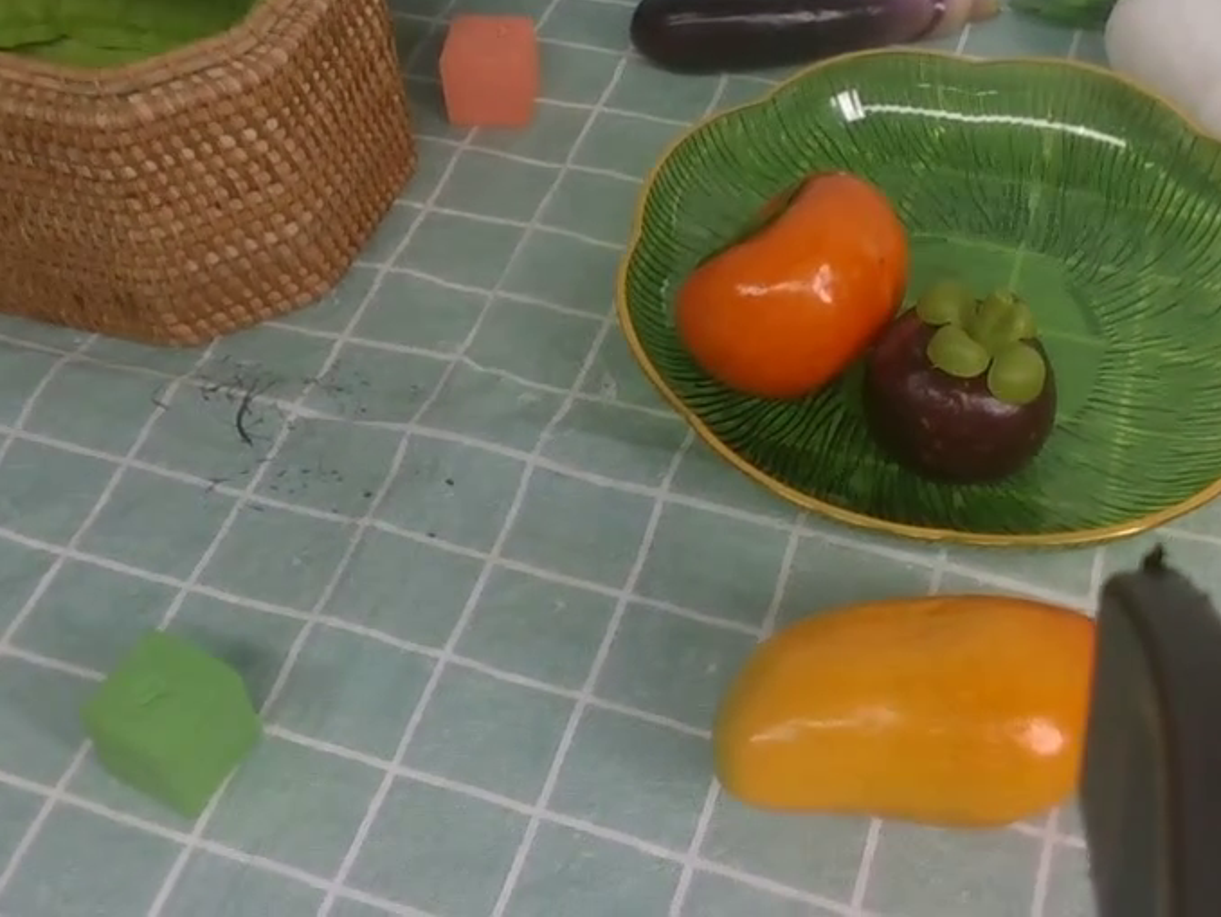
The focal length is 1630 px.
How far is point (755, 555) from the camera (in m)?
0.547
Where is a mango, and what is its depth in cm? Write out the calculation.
Location: (912, 708)
Endpoints: (893, 819), (913, 598)
Apparent size = sqrt((913 - 893)**2 + (819 - 598)**2) = 222 px
Physical size ~ 6.1 cm
Depth = focal length * physical size / apparent size = 1630 * 6.1 / 222 = 44.8 cm
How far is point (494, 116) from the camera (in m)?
0.712
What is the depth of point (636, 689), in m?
0.516
